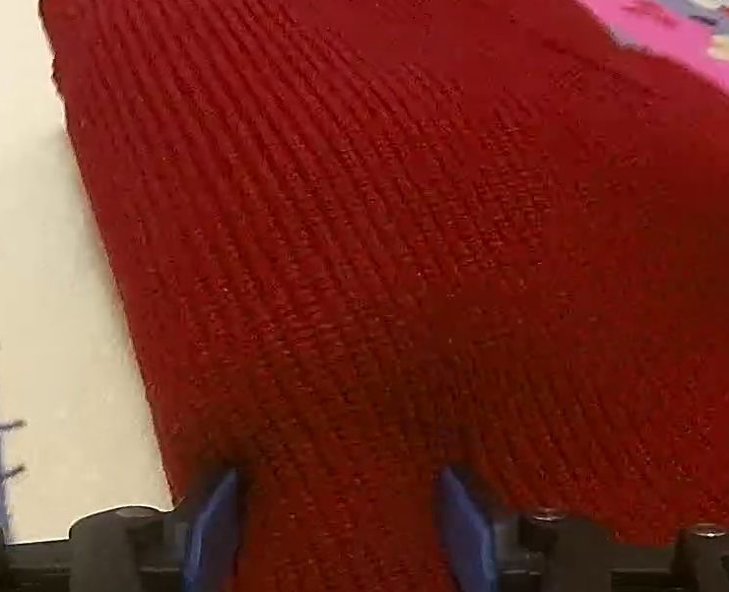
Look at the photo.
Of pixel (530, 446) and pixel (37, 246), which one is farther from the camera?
Pixel (37, 246)
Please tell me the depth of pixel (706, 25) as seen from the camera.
Around 21.1 inches
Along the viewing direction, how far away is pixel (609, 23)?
Around 19.8 inches
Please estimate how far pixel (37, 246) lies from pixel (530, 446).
Around 8.3 inches
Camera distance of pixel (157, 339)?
Around 6.7 inches
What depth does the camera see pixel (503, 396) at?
Around 6.4 inches
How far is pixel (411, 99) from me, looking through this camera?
Around 7.9 inches
